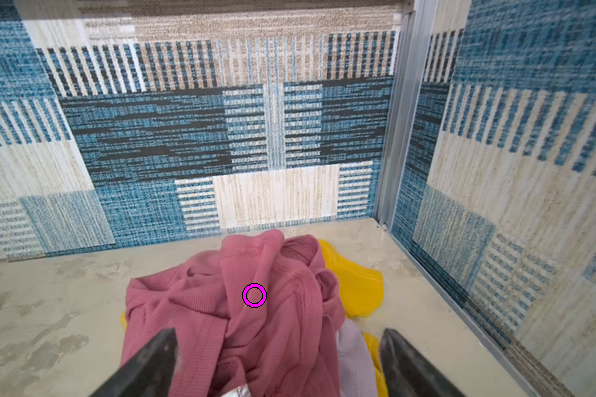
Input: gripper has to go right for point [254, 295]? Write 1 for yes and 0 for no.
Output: 0
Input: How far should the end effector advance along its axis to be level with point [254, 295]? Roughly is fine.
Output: Point [254, 295] is 0.07m ahead.
